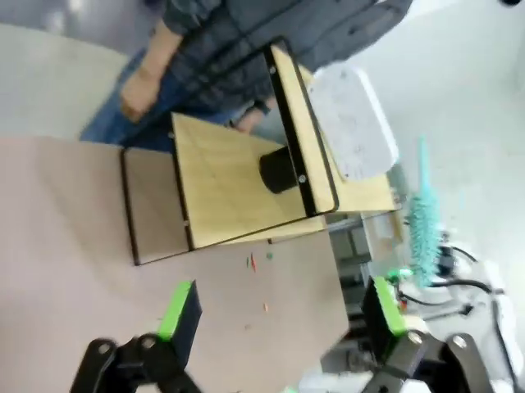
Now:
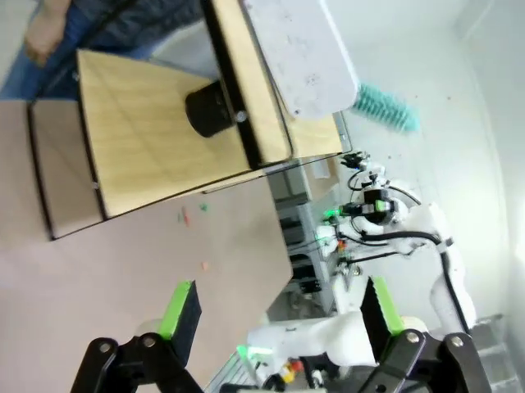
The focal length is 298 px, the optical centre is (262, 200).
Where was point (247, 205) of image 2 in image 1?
[309, 258]
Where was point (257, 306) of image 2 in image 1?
[311, 352]
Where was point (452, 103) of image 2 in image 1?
[512, 159]
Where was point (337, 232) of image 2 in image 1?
[398, 292]
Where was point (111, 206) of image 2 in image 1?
[197, 240]
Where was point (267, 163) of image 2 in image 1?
[319, 212]
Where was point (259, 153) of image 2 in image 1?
[315, 206]
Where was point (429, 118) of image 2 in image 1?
[491, 176]
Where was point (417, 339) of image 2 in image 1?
on the gripper
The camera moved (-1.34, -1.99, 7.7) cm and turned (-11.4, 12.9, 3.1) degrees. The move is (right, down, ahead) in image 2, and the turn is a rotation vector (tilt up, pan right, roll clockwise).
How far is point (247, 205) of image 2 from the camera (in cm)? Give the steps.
Same point in image 1: (309, 258)
Lens distortion: small
Without the rotation = (309, 258) rotated by (11.4, -12.9, -3.1) degrees = (242, 197)
Disparity in y = 197 - 205 = -8 px, too small to triangulate
Estimated depth: about 88.8 cm
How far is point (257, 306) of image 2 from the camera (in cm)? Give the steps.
Same point in image 1: (311, 352)
Lens distortion: too large to triangulate
Estimated depth: about 80.5 cm
